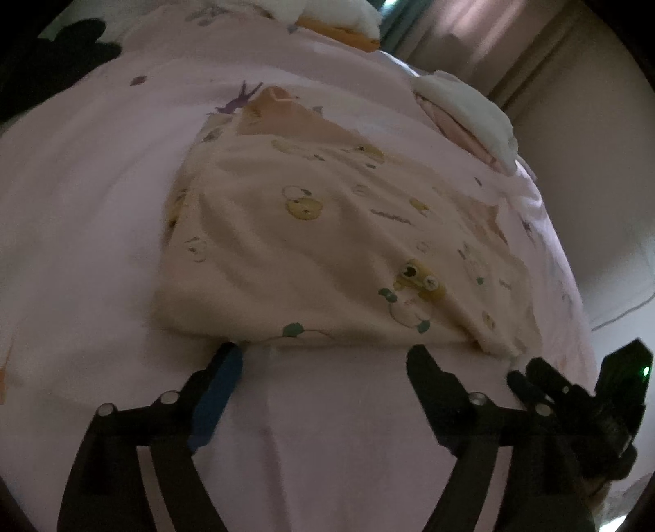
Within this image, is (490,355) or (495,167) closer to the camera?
(490,355)

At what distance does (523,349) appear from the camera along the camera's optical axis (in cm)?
18.3

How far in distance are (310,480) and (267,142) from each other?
21.3 cm

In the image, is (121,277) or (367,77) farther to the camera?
(367,77)

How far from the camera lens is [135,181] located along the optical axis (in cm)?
10.9

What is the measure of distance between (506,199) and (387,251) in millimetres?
498

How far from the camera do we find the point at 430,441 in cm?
10.2

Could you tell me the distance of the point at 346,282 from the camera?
0.429ft

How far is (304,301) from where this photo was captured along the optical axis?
11.5 centimetres

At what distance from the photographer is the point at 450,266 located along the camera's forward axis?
18.2 cm

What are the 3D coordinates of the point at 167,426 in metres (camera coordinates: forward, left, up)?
(0.050, 0.045, -0.041)

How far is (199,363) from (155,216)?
8.0 cm

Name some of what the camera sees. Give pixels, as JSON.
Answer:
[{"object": "pale pink printed bedsheet", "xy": [82, 213]}]

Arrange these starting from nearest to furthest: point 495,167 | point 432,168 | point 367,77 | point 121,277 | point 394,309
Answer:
1. point 121,277
2. point 394,309
3. point 432,168
4. point 367,77
5. point 495,167

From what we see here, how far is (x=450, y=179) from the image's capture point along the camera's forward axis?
31.2 centimetres

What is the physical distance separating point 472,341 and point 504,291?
100 millimetres

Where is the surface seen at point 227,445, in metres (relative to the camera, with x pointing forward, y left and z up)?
(0.072, 0.037, -0.061)

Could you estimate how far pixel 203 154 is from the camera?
0.459 feet
